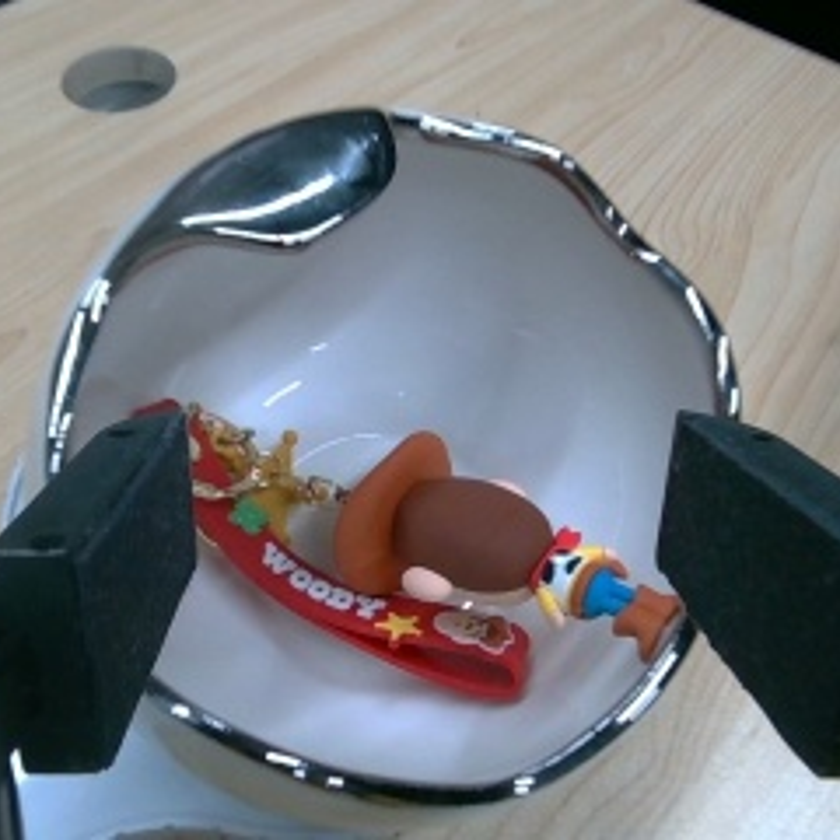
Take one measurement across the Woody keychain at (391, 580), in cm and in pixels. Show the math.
Actual span ≈ 4.3 cm
Opposite edges: (355, 641), (454, 476)
Apparent span = sqrt((454 - 355)^2 + (641 - 476)^2) = 192 px
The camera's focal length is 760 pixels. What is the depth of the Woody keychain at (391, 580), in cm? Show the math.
Distance = focal length * actual span / apparent span = 760 * 4.3 / 192 = 17.0 cm
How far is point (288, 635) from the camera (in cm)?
17.7
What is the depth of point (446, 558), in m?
0.156
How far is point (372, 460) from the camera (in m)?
0.203
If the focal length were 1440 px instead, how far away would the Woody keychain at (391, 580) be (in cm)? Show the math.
Distance = focal length * actual span / apparent span = 1440 * 4.3 / 192 = 32.2 cm
